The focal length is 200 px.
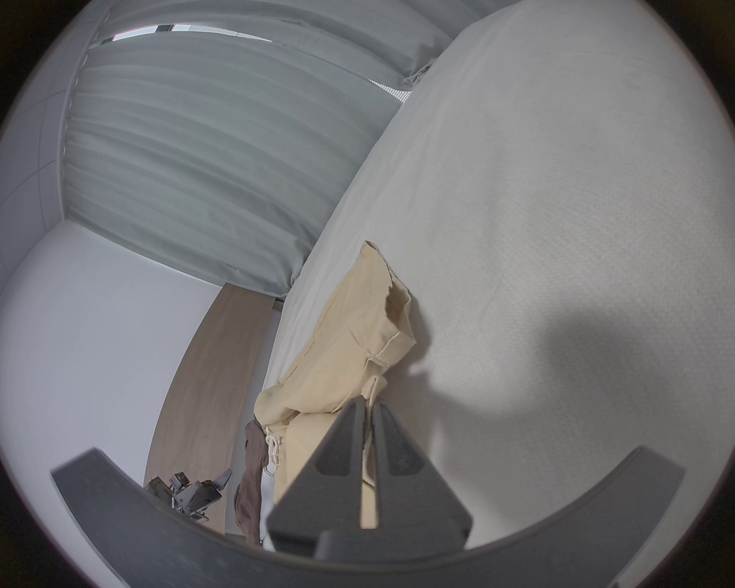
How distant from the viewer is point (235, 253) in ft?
3.759

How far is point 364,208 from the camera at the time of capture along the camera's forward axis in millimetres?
431

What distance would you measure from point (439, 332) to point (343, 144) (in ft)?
3.419

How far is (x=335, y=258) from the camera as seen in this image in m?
0.483

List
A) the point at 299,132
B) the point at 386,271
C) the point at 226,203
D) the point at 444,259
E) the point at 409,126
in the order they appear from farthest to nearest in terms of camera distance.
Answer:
the point at 226,203
the point at 299,132
the point at 409,126
the point at 386,271
the point at 444,259

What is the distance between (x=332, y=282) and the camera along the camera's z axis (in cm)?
41.9

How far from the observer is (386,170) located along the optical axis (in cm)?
40.9

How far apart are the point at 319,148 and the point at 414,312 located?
1023 mm

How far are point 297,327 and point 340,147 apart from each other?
859mm

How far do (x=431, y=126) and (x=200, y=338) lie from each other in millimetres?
1374

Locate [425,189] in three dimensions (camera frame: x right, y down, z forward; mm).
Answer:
(70, -124, 211)

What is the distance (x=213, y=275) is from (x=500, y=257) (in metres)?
1.578

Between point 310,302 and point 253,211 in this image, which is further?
point 253,211

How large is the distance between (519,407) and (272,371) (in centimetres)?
87.1

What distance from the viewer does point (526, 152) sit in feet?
0.320

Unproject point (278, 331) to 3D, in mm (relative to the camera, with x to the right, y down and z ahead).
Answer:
(-516, 213, 1094)

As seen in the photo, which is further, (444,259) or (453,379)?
(444,259)

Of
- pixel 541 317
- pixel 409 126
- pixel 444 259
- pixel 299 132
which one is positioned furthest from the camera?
pixel 299 132

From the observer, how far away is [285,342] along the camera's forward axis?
2.290ft

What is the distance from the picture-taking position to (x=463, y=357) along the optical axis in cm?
10.2

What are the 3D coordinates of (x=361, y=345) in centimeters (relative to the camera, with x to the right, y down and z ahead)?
(-0.3, 3.0, 12.0)

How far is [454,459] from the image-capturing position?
0.079 m

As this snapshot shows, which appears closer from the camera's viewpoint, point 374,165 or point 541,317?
point 541,317
